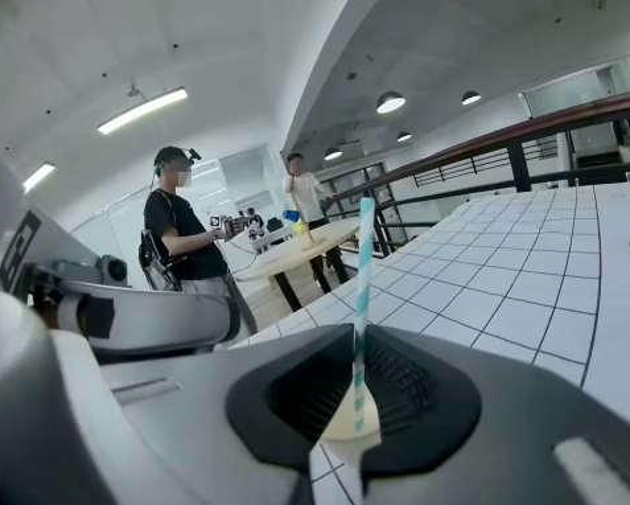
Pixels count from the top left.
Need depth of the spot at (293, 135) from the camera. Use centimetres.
286.1 cm or so.

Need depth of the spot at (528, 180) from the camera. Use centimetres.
47.4 cm or so.

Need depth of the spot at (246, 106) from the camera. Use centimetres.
296.7 cm or so.

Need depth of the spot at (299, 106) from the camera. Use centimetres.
201.2 cm or so.

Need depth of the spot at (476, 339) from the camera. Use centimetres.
17.0 cm or so.

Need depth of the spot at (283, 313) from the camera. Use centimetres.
243.2 cm or so.

